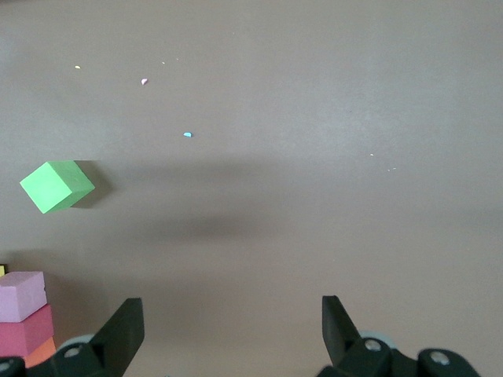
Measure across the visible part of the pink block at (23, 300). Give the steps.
True size ≈ 8.0 cm
Endpoints: (23, 272), (23, 319)
Size in pixels = 319 - 272 = 47 px
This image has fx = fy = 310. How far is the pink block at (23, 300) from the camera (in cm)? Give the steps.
Depth = focal length · true size / size in pixels = 310 · 8.0 / 47 = 52.8 cm
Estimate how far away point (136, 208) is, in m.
0.51
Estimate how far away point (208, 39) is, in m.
0.46
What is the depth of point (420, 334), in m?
0.50
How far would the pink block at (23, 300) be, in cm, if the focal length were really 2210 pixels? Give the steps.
Depth = focal length · true size / size in pixels = 2210 · 8.0 / 47 = 376.2 cm
